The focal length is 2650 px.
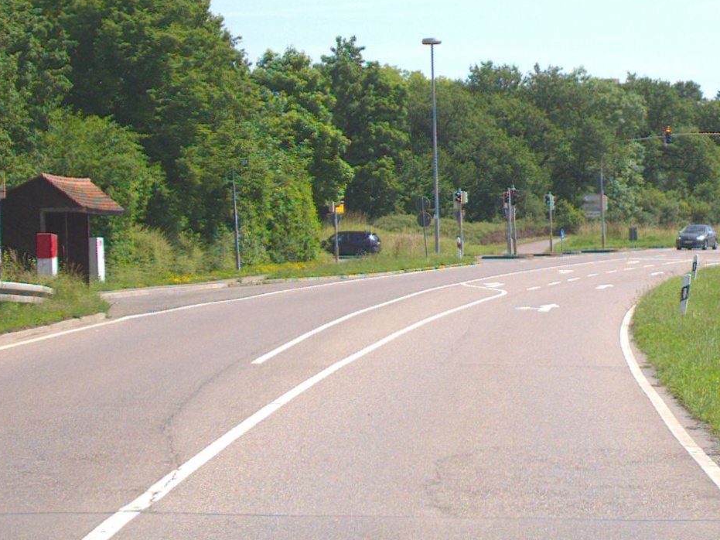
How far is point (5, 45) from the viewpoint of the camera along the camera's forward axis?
68749 mm

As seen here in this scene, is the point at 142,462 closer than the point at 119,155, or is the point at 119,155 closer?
the point at 142,462

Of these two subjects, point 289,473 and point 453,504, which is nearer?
point 453,504

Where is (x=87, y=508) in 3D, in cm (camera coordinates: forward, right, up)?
(1457, -149, -130)

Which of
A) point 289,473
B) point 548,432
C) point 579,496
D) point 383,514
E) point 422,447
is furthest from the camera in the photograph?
point 548,432

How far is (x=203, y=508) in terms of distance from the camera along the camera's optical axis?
14.7m

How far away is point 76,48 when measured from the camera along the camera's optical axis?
78232 millimetres

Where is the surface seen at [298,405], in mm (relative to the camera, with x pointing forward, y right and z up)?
(23693, -544, -1197)

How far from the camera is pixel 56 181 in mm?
69848

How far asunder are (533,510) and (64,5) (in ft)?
214

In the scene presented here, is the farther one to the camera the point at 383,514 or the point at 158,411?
the point at 158,411

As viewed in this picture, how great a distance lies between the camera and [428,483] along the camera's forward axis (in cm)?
1641

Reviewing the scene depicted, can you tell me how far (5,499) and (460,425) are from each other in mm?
6660

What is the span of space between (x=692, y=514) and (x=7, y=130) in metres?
56.3

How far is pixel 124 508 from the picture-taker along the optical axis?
1459 centimetres

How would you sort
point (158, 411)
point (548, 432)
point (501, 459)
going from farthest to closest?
point (158, 411) → point (548, 432) → point (501, 459)

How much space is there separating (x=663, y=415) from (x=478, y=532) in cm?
966

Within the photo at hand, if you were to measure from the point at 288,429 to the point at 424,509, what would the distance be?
594 centimetres

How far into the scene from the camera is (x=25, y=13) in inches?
2979

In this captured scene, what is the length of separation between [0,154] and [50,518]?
55.7m

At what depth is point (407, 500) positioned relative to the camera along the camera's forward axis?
15.3 m

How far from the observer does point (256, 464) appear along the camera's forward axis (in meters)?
17.5

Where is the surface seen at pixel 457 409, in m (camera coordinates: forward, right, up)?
(23.22, 0.85, -1.22)
